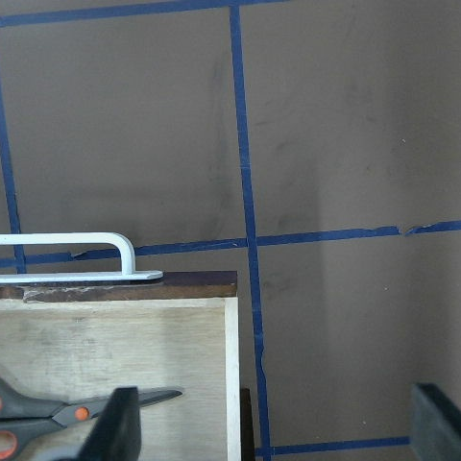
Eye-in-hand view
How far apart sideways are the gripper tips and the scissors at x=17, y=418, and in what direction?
Just about 191 millimetres to the left.
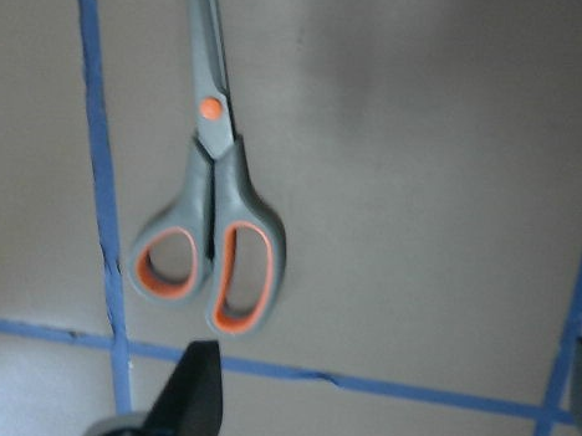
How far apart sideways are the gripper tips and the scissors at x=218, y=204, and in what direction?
Just about 76 millimetres to the left.
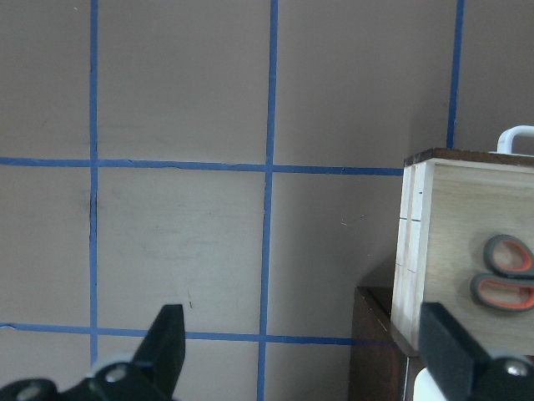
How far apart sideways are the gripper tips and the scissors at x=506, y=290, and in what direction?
Just about 230 millimetres to the right.
